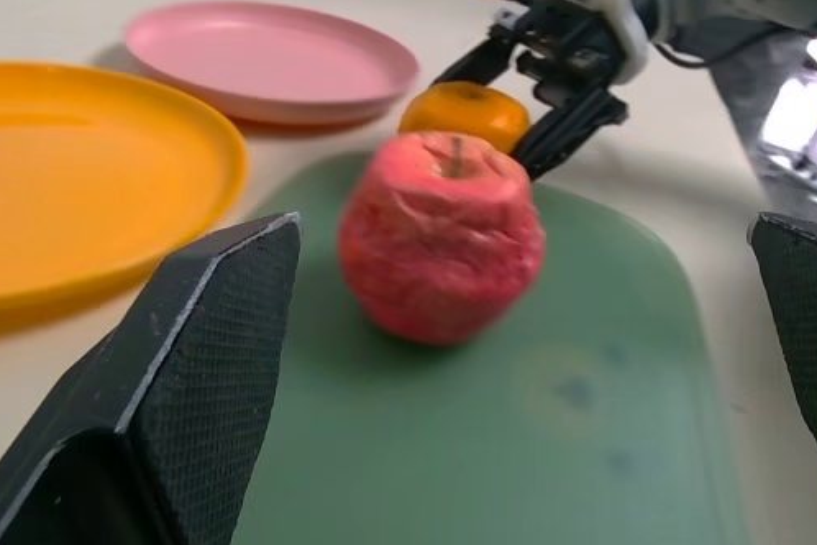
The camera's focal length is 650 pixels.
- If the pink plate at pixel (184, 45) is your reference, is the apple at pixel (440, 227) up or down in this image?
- down
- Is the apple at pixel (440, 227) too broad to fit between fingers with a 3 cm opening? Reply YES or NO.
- YES
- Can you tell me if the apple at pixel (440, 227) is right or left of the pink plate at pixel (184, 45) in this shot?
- right
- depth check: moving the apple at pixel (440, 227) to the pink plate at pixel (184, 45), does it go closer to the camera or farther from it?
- farther
